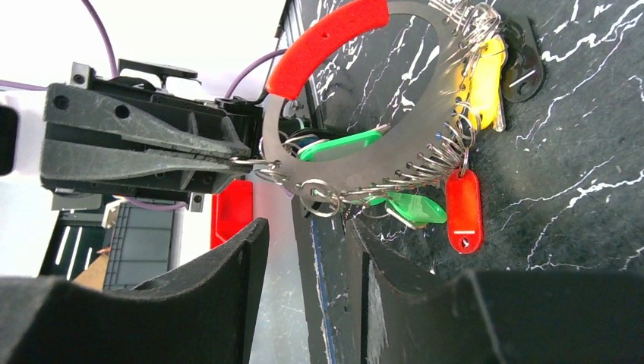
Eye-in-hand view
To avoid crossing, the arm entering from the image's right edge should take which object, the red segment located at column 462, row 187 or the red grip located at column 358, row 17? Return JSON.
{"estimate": "the red segment"}
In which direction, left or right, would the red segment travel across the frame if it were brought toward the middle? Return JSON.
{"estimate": "left"}
